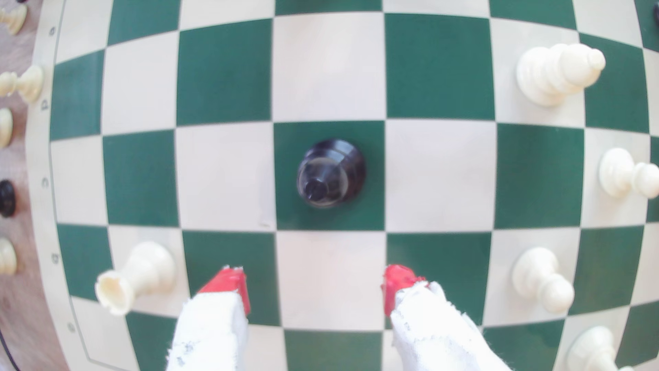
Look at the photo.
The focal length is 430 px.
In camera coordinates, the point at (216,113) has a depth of 14 cm.
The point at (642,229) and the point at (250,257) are 16 cm apart.
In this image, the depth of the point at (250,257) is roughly 14 cm.
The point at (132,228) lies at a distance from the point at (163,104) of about 5 cm.
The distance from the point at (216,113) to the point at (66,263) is 11 cm.
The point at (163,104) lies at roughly 14 cm from the camera.
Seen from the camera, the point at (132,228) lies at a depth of 15 cm.
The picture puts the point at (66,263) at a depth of 15 cm.
